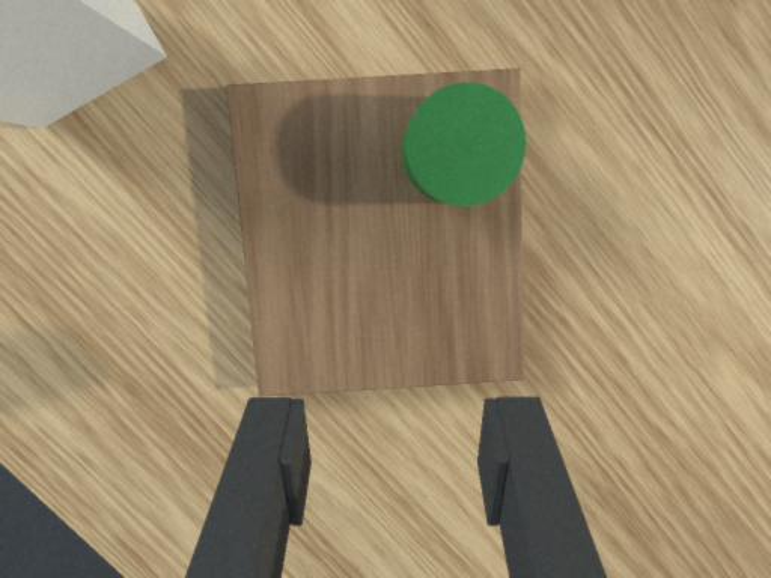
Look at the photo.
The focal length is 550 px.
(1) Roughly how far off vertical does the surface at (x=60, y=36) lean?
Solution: 0°
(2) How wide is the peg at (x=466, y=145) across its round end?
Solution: 3 centimeters
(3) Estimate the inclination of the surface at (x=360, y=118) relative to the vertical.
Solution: 90°
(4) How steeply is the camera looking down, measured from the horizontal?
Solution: 80°
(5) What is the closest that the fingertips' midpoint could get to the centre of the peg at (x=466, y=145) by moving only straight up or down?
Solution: 6 centimeters
